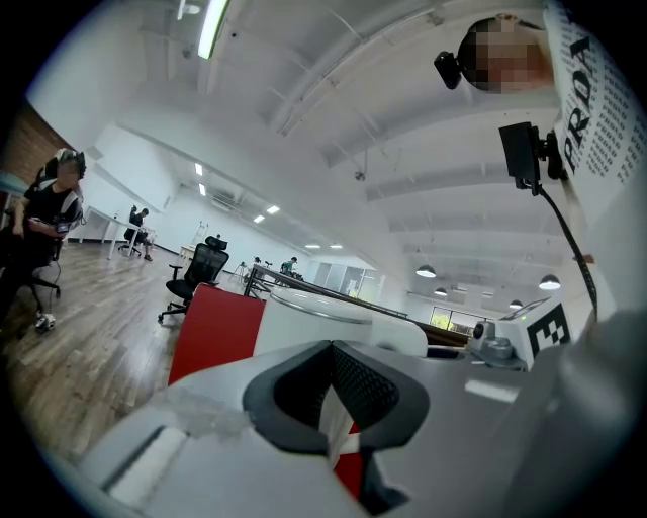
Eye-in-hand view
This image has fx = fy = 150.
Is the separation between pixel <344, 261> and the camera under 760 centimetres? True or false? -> True.
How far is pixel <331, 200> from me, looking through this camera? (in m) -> 3.098 metres.
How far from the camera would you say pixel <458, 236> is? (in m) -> 3.342 metres.
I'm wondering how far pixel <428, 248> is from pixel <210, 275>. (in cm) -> 560.5 centimetres.
